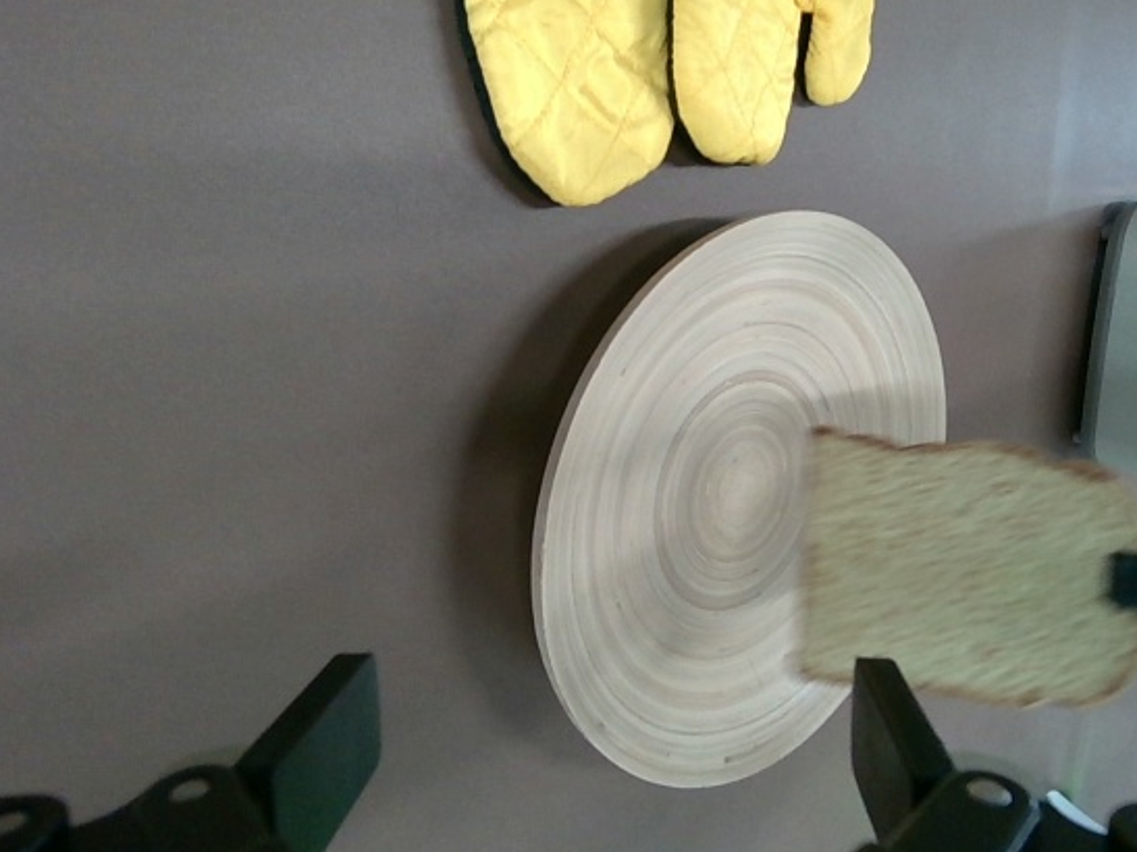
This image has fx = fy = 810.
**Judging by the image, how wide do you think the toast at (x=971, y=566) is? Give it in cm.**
13.5 cm, roughly.

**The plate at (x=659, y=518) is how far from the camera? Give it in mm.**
Approximately 393 mm.

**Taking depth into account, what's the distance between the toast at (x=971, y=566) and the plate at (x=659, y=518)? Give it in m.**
approx 0.146 m

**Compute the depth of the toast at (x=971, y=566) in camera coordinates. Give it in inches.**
Looks like 14.4 in.

